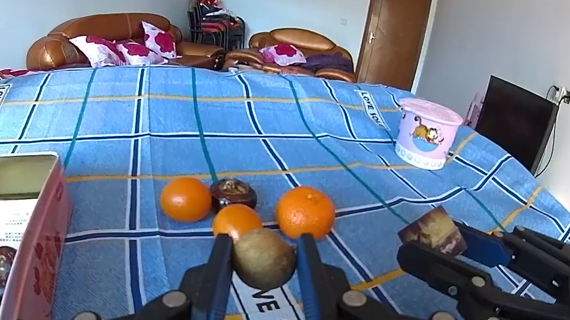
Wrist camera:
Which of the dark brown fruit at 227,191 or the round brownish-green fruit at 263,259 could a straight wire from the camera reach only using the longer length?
The dark brown fruit.

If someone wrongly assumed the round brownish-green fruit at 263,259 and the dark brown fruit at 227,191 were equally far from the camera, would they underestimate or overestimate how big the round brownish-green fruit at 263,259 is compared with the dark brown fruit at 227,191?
Overestimate.

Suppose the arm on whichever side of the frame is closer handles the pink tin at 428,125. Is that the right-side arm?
Yes.

